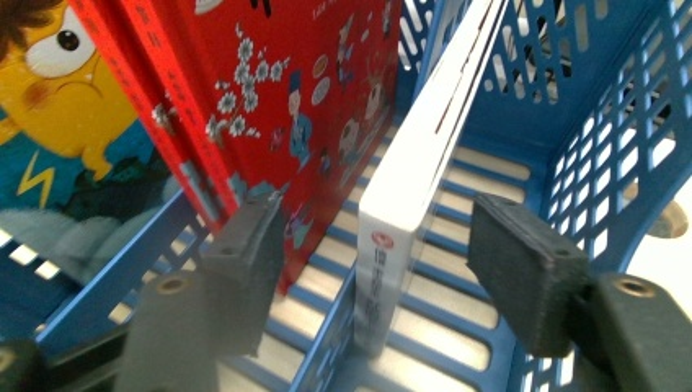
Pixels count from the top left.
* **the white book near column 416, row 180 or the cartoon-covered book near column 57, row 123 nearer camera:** The white book.
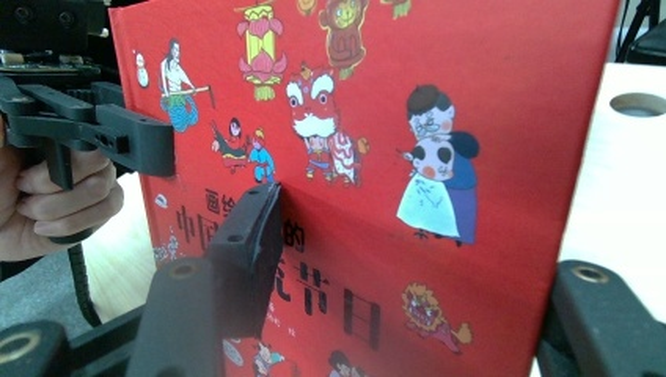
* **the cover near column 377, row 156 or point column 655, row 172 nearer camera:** The cover near column 377, row 156.
